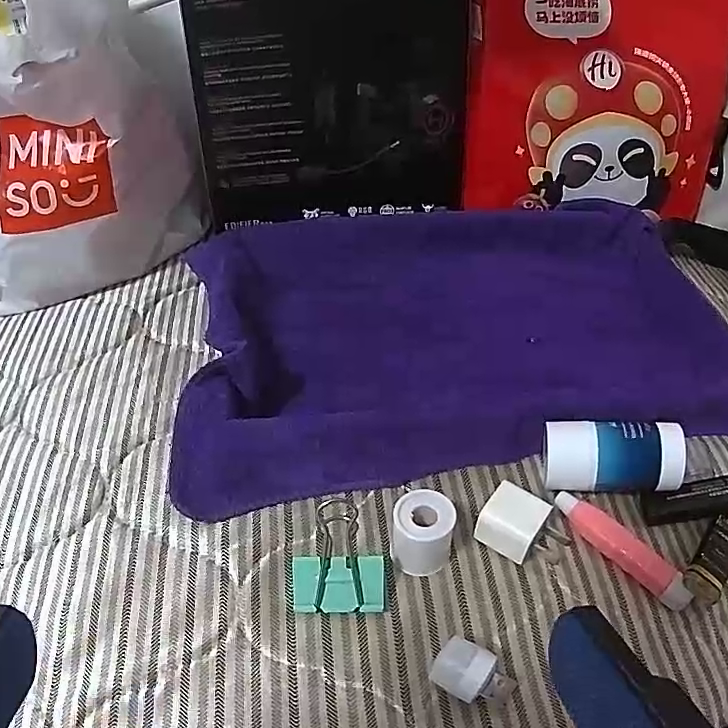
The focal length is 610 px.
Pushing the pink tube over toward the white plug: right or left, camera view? left
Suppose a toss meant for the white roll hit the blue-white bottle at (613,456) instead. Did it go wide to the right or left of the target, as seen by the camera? right
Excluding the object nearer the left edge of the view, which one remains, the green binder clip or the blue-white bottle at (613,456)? the blue-white bottle
